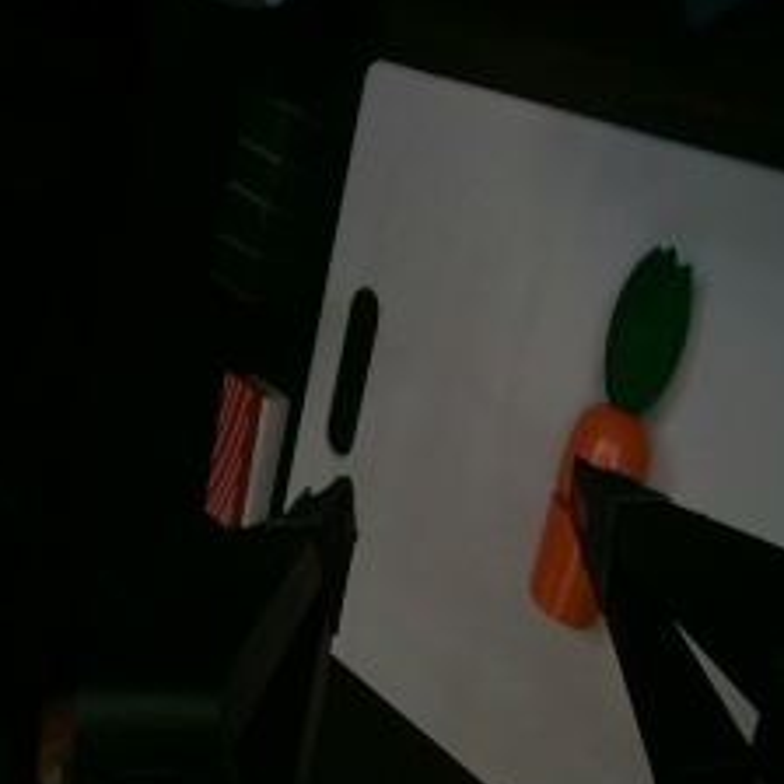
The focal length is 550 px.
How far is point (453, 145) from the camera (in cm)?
29.8
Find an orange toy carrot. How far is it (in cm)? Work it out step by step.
Pixel: (649, 320)
Edges: (577, 423), (650, 447)
Span in pixels = sqrt((650 - 577)**2 + (447 - 423)**2) = 77 px
True span ~ 3.3 cm
Distance = focal length * true span / span in pixels = 550 * 3.3 / 77 = 23.6 cm
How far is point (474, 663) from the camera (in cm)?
30.2
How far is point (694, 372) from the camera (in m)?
0.243
